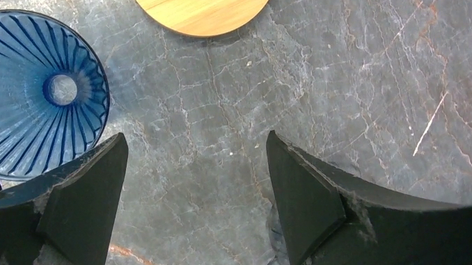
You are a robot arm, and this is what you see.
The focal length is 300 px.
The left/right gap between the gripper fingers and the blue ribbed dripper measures 5.3 in left.
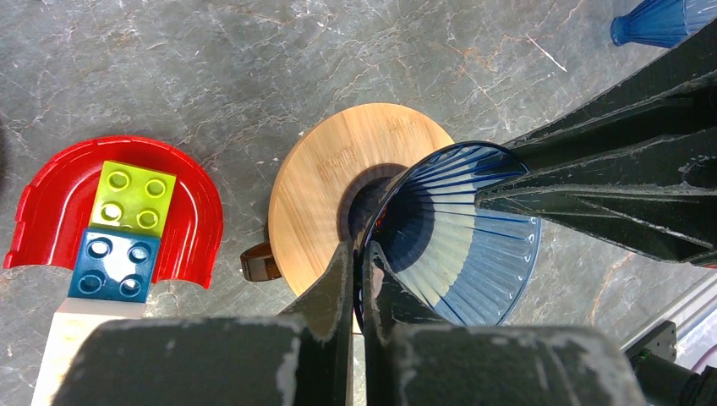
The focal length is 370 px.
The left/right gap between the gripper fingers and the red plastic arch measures 6.1 in left.
